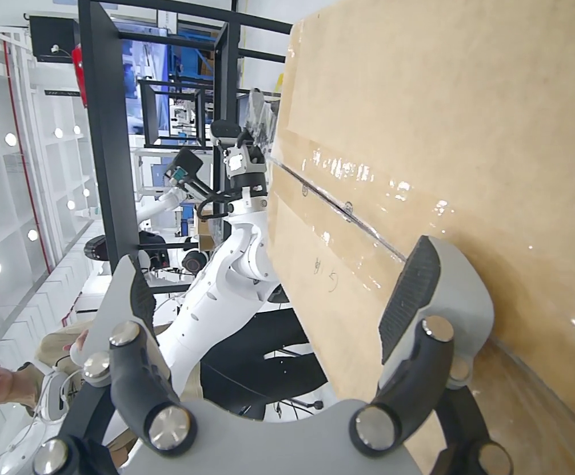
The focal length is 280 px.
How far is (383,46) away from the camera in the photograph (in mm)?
141

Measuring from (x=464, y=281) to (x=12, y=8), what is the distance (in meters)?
5.015

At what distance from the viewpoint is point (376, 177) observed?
14.3 cm

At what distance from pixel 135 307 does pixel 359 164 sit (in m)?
0.128

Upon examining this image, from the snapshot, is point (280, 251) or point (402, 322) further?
point (280, 251)

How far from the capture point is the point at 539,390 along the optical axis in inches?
3.33

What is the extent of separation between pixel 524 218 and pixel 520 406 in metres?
0.062

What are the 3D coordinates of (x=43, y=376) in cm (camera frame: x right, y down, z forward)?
(-80.5, 46.3, 88.5)

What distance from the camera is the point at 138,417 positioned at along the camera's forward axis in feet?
0.202

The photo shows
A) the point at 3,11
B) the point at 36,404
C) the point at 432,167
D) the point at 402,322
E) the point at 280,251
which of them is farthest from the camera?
the point at 3,11

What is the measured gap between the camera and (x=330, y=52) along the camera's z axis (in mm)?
189

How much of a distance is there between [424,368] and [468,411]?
2.5 cm

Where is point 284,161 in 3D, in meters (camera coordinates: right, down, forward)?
(-0.005, -0.075, 0.281)

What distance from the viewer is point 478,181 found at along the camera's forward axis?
0.332 feet

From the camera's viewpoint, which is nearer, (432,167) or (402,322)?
(402,322)

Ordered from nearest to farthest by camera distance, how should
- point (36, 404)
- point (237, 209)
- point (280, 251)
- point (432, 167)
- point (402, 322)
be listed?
point (402, 322), point (432, 167), point (280, 251), point (237, 209), point (36, 404)

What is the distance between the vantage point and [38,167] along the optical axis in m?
4.220

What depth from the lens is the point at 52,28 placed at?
117.88 inches

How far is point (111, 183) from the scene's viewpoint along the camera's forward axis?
2.402ft

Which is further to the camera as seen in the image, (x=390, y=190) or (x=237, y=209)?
(x=237, y=209)

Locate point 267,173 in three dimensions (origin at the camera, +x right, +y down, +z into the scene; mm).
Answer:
(-35, -94, 430)

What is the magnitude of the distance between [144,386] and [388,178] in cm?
12.5

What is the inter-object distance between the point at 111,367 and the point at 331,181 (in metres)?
0.153
